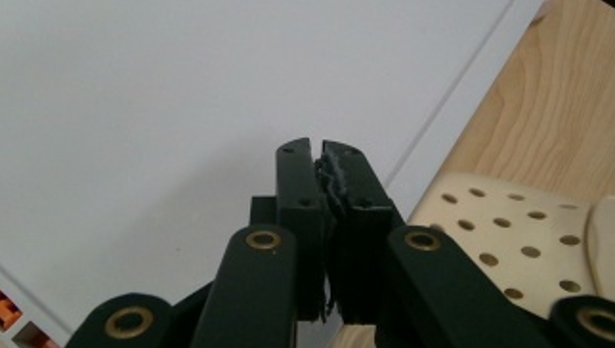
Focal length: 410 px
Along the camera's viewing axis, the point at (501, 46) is 163 mm out.
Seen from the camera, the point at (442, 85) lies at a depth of 152 mm.
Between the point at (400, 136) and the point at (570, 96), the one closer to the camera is the point at (400, 136).
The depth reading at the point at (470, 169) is 340 mm.
